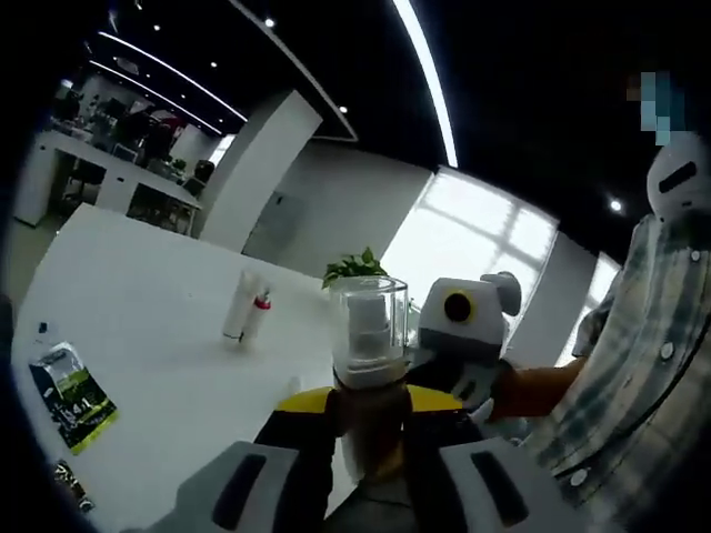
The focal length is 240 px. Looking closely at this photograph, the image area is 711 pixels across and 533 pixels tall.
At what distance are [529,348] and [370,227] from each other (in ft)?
7.85

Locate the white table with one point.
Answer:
[154,333]

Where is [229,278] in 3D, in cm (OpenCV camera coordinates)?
(-52.6, -1.1, 79.6)

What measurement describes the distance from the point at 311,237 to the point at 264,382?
2.93 meters

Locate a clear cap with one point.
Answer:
[367, 329]

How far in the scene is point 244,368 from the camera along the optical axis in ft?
1.37

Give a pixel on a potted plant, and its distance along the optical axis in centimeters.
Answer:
(353, 268), 123.9 centimeters

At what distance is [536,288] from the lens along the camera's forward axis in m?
2.11

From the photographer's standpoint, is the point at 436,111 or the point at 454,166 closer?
the point at 436,111

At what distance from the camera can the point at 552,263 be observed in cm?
206.8

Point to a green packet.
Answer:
(70, 396)

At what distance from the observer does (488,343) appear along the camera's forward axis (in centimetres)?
15.8

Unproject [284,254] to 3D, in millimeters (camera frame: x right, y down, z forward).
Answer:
(-1187, -384, 3281)

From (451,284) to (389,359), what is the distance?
10.7 cm

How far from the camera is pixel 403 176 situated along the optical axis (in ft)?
9.48

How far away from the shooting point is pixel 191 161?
4192 millimetres

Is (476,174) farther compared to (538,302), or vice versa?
(476,174)

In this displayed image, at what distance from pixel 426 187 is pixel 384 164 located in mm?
707

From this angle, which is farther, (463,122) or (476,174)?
(476,174)

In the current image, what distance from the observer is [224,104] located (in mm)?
2988

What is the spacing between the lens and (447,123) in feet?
5.55
